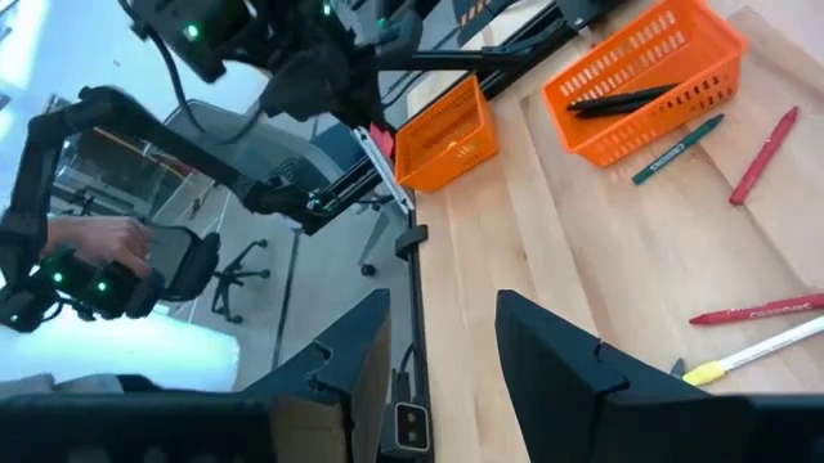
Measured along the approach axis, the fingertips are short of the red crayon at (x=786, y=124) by 0.24 metres.
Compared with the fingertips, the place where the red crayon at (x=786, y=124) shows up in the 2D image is higher.
